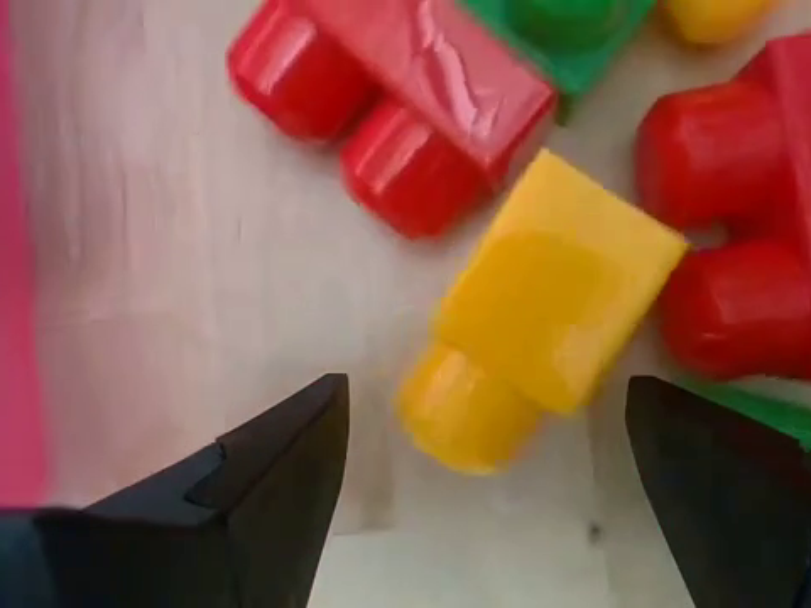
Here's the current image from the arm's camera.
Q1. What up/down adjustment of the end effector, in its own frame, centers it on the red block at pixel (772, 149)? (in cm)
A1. 4.9 up

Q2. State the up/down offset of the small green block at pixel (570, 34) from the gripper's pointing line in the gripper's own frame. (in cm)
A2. 6.9 up

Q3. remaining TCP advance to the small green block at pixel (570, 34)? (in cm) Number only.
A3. 1.5

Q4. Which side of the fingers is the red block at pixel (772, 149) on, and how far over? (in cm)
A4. 4.8 right

